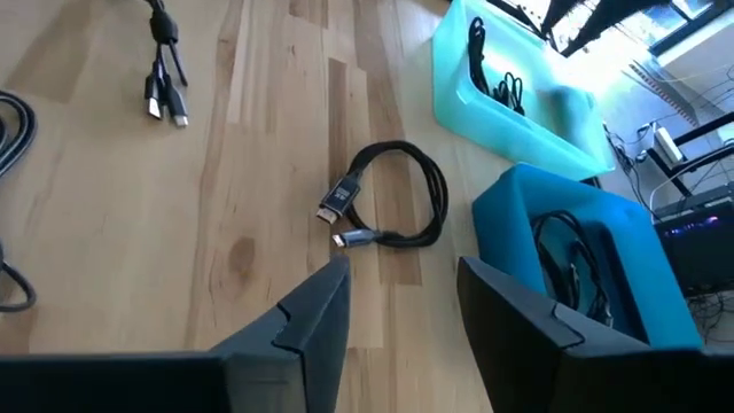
find the forward offset of the light teal bin located at (554, 138) from the fingertips along the approach axis
Report lengths in millimeters. Just the number.
=> 335
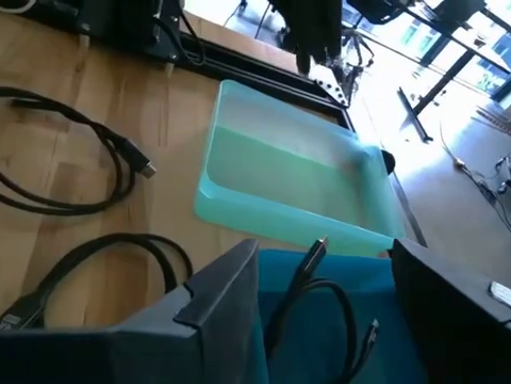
find the forward offset of the blue bin located at (307, 362) from the fingertips along the approach axis
Report lengths in millimeters. Just the number.
=> 158
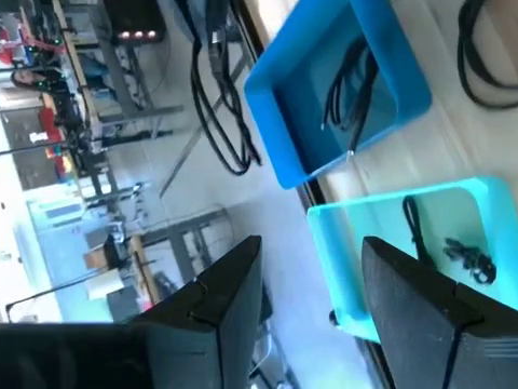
find the forward offset of the light teal bin located at (467, 211) from the fingertips along the approach axis
Report lengths in millimeters. Just the number.
=> 245
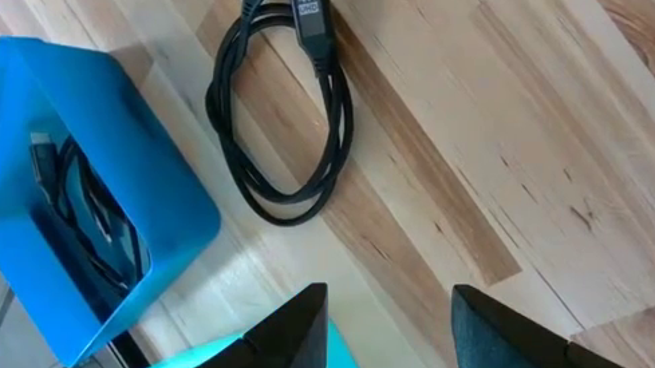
find the forward offset of the blue bin located at (62, 93) from the fingertips along the approach axis
Report lengths in millimeters. Just the number.
=> 196
